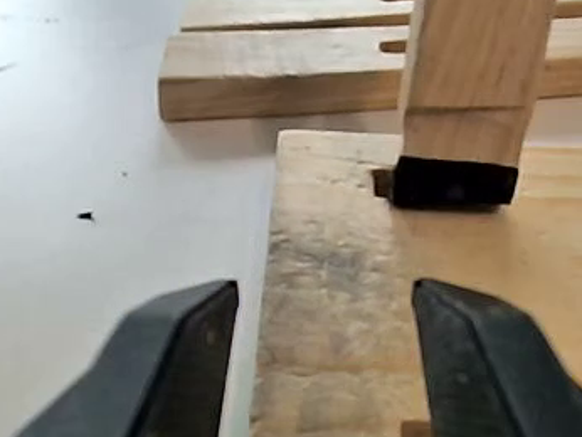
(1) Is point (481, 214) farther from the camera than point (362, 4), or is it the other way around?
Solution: point (362, 4)
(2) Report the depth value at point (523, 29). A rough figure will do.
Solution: 0.14 meters
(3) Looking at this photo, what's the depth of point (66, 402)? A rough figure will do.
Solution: 0.06 meters
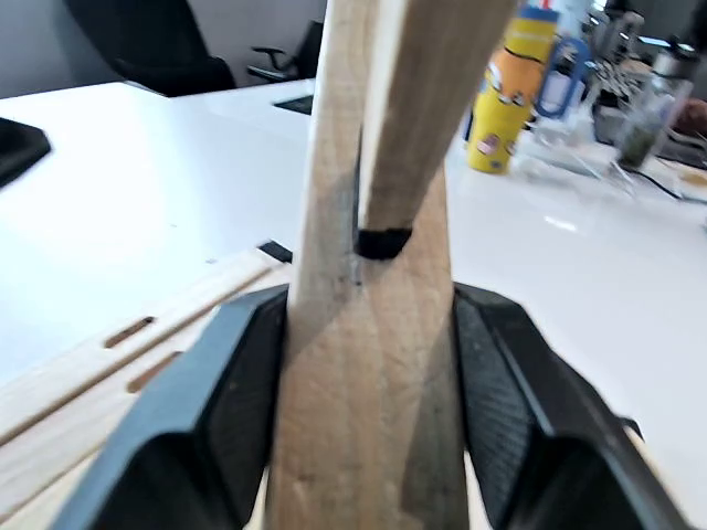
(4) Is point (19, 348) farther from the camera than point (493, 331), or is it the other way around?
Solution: point (19, 348)
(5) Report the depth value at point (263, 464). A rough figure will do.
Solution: 0.07 meters
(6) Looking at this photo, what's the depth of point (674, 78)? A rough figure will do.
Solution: 0.54 meters
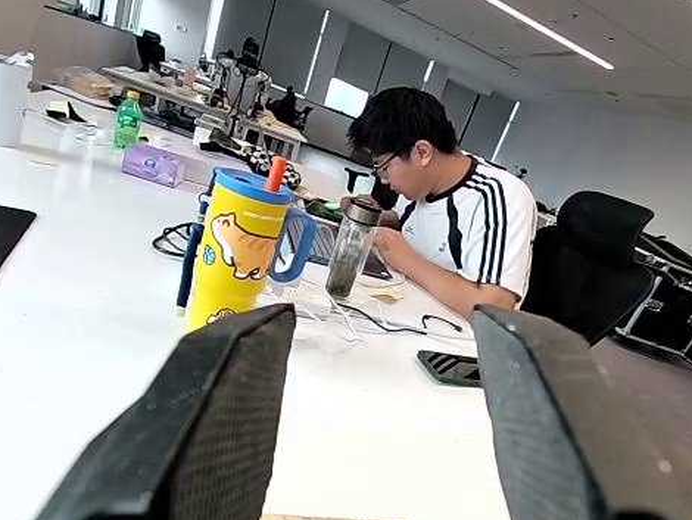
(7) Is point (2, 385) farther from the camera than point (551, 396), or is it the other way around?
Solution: point (2, 385)
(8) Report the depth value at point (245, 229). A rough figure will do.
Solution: 0.46 meters
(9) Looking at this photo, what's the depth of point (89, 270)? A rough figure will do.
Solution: 0.59 meters
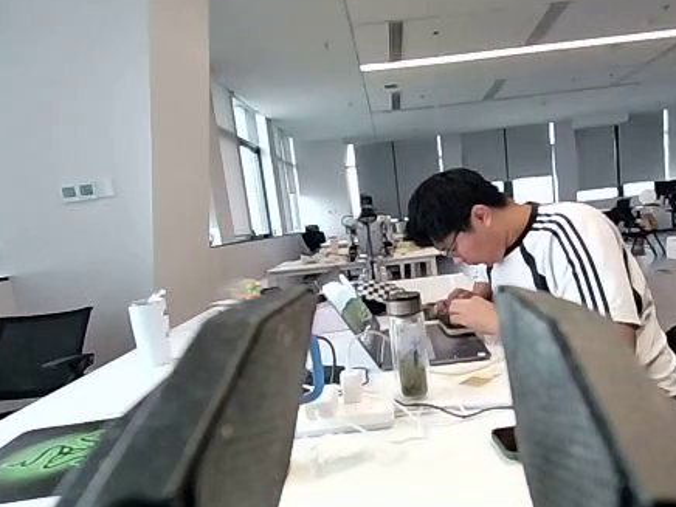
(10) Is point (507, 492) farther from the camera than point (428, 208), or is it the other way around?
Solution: point (428, 208)
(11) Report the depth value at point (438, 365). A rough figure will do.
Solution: 0.97 meters
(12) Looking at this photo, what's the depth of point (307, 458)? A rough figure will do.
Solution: 0.66 meters
